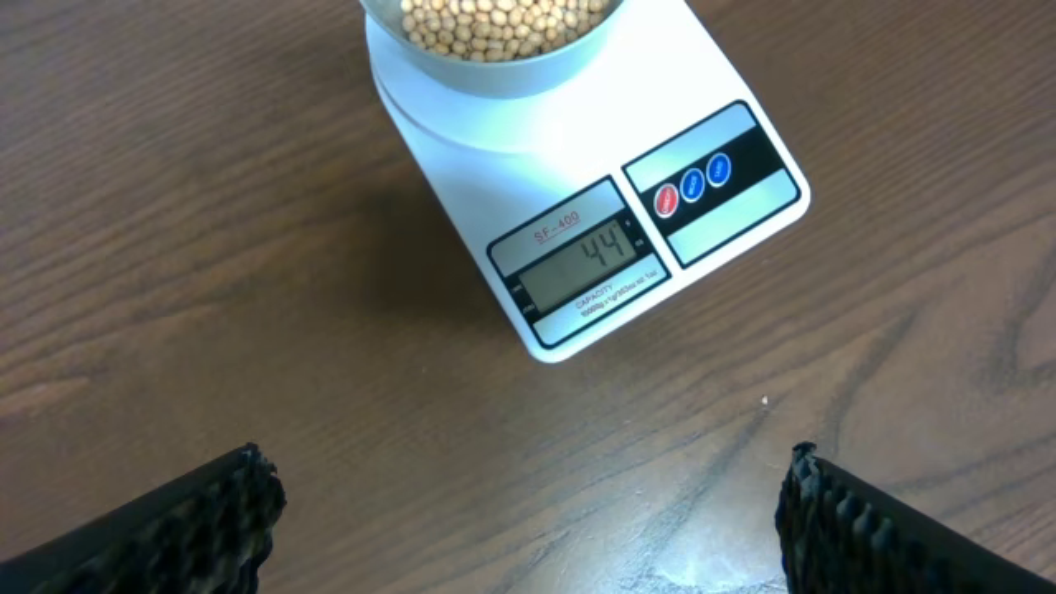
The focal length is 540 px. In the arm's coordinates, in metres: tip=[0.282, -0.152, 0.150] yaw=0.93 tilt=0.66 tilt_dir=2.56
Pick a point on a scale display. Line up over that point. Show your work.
Scale display: at (583, 261)
Where the gripper would land: (543, 439)
Error right in the image ~ 0.018 m
Error up in the image ~ 0.080 m
Image right, in the arm's axes = (cos(yaw), sin(yaw)) = (cos(0.93), sin(0.93)) = (0.598, 0.802)
Image up, in the arm's axes = (-sin(yaw), cos(yaw)) = (-0.802, 0.598)
Move = error right * image right + error up * image up = 0.018 * (0.598, 0.802) + 0.080 * (-0.802, 0.598) = (-0.053, 0.062) m
Target = tip + move = (0.282, -0.152) + (-0.053, 0.062) = (0.229, -0.090) m
Length of the move = sqrt((-0.053)**2 + 0.062**2) = 0.082 m
Lined up before moving (within 0.02 m)? 0.082 >= 0.02, so no
